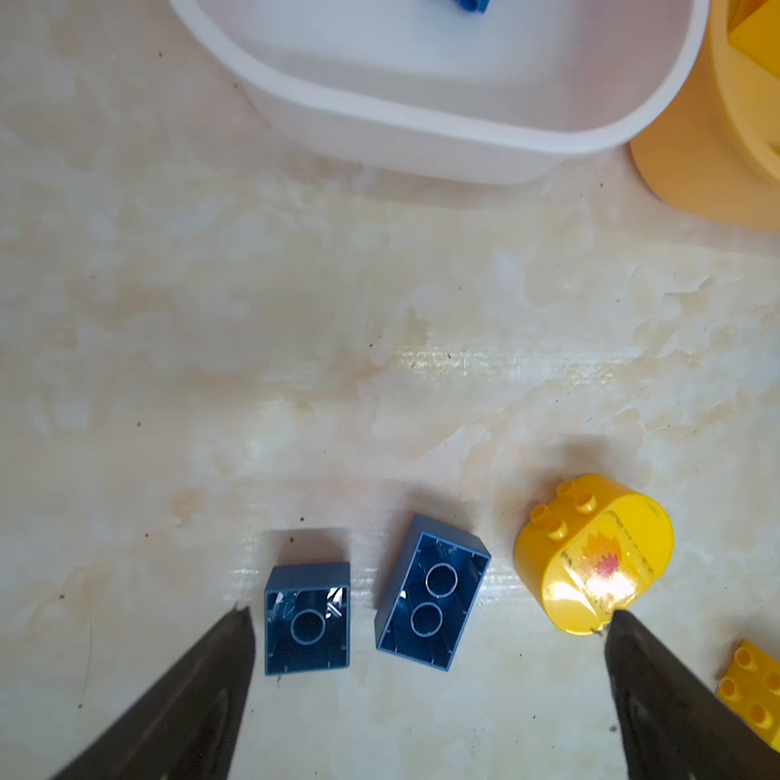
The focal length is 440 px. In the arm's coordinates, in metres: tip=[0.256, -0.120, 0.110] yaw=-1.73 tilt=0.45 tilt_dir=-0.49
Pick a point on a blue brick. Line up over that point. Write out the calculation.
Blue brick: pixel (444, 559)
Spot straight below the gripper: (389, 496)
Gap right in the picture: about 0.021 m
Gap up in the picture: about -0.020 m
Picture right, in the arm's axes = (cos(yaw), sin(yaw)) = (cos(-1.73), sin(-1.73)) = (-0.159, -0.987)
Picture up, in the arm's axes = (-sin(yaw), cos(yaw)) = (0.987, -0.159)
Move = gap right * picture right + gap up * picture up = 0.021 * (-0.159, -0.987) + (-0.020) * (0.987, -0.159) = (-0.023, -0.018) m
New position = tip + move = (0.256, -0.120) + (-0.023, -0.018) = (0.233, -0.138) m
Distance to move = sqrt((-0.023)^2 + (-0.018)^2) = 0.029 m
Lined up before moving (within 0.02 m)? 0.029 >= 0.02, so no
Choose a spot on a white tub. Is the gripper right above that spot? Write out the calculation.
White tub: pixel (422, 88)
Spot straight below the gripper: (389, 496)
Gap right in the picture: about 0.013 m
Gap up in the picture: about 0.163 m
Picture right, in the arm's axes = (cos(yaw), sin(yaw)) = (cos(-1.73), sin(-1.73)) = (-0.159, -0.987)
Picture up, in the arm's axes = (-sin(yaw), cos(yaw)) = (0.987, -0.159)
Move = gap right * picture right + gap up * picture up = 0.013 * (-0.159, -0.987) + 0.163 * (0.987, -0.159) = (0.159, -0.039) m
New position = tip + move = (0.256, -0.120) + (0.159, -0.039) = (0.415, -0.159) m
Distance to move = sqrt(0.159^2 + (-0.039)^2) = 0.164 m
Lined up (within 0.02 m)? 0.164 >= 0.02, so no
